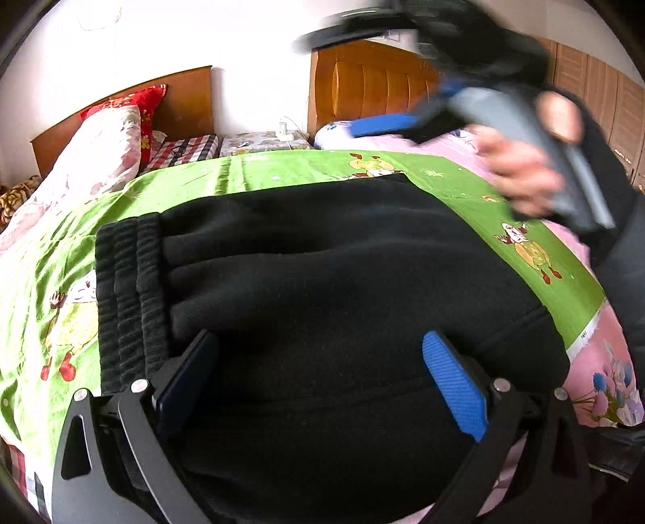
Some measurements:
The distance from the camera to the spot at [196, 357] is 8 centimeters.
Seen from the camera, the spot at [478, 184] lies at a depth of 49 centimeters.
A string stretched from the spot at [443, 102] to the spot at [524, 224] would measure 37 centimeters.
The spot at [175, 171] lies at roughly 41 centimeters from the camera.
